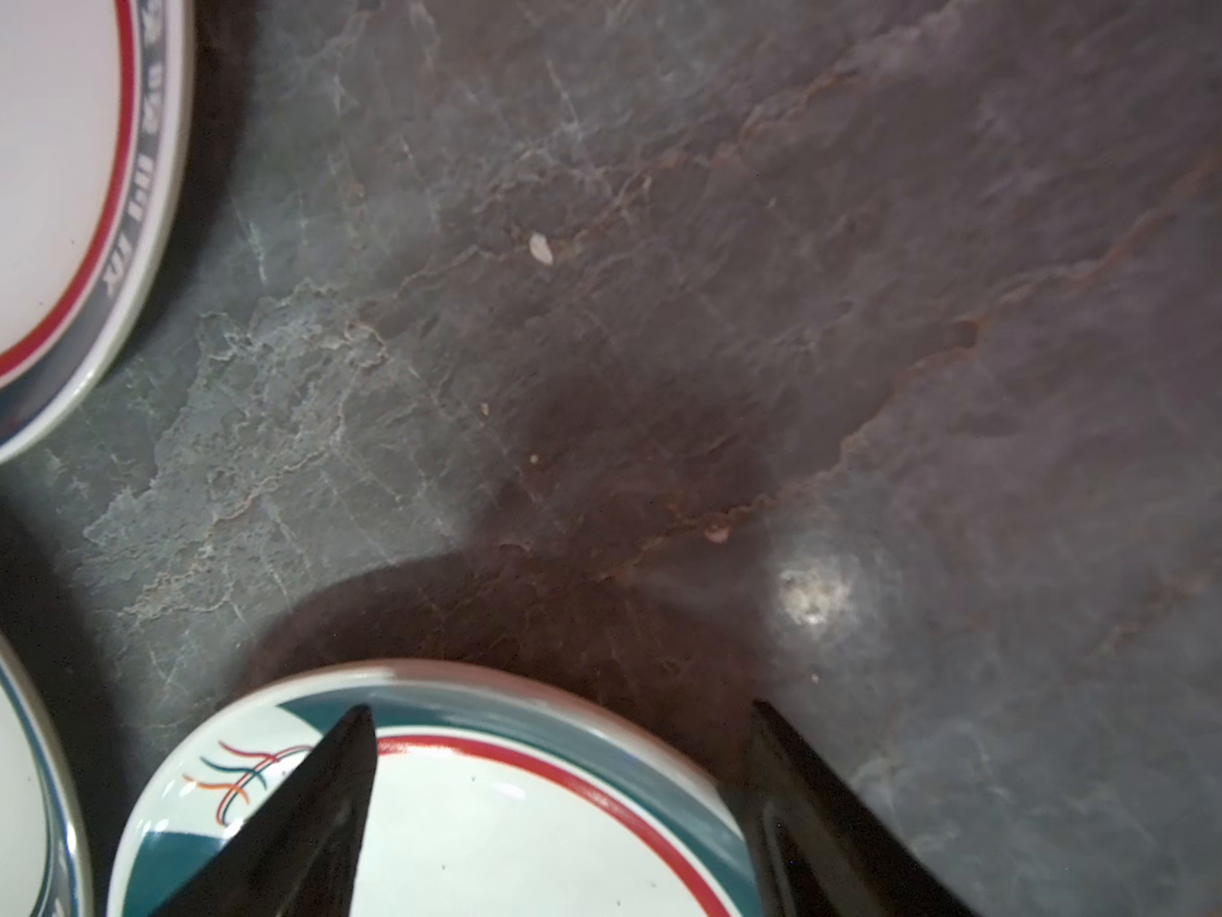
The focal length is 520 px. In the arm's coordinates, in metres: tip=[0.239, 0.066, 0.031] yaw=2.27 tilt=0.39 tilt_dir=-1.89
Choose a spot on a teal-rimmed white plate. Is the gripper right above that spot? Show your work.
Teal-rimmed white plate: at (538, 810)
Going straight down, the gripper lands at: (566, 672)
Offset right in the picture: about -0.005 m
Offset up in the picture: about -0.027 m
Picture right, in the arm's axes = (cos(yaw), sin(yaw)) = (cos(2.27), sin(2.27)) = (-0.644, 0.765)
Picture up, in the arm's axes = (-sin(yaw), cos(yaw)) = (-0.765, -0.644)
Move = offset right * picture right + offset up * picture up = -0.005 * (-0.644, 0.765) + (-0.027) * (-0.765, -0.644) = (0.024, 0.014) m
New position = tip + move = (0.239, 0.066) + (0.024, 0.014) = (0.263, 0.080) m
Distance to move = sqrt(0.024^2 + 0.014^2) = 0.028 m
Lined up (within 0.02 m)? 0.028 >= 0.02, so no
